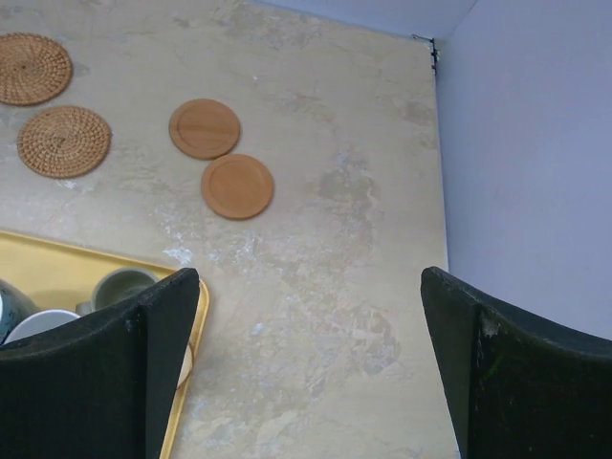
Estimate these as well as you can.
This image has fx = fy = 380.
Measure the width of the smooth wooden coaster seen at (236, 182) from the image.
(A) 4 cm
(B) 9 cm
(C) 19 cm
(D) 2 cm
(B) 9 cm
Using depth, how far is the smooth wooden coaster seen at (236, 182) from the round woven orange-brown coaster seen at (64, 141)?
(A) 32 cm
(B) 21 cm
(B) 21 cm
